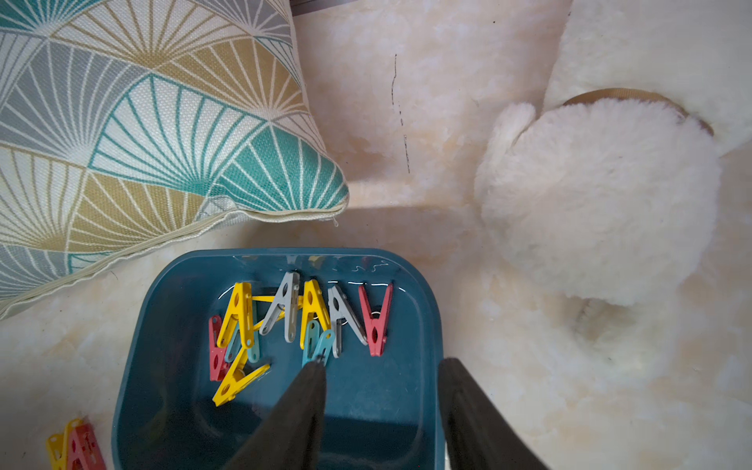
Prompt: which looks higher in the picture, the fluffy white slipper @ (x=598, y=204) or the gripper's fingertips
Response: the fluffy white slipper @ (x=598, y=204)

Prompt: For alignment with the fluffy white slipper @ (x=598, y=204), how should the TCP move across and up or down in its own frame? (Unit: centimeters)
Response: 11.0 right, 4.0 up

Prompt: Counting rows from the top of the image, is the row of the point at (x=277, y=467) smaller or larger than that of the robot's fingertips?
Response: larger

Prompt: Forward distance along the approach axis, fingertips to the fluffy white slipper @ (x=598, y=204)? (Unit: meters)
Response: 0.063

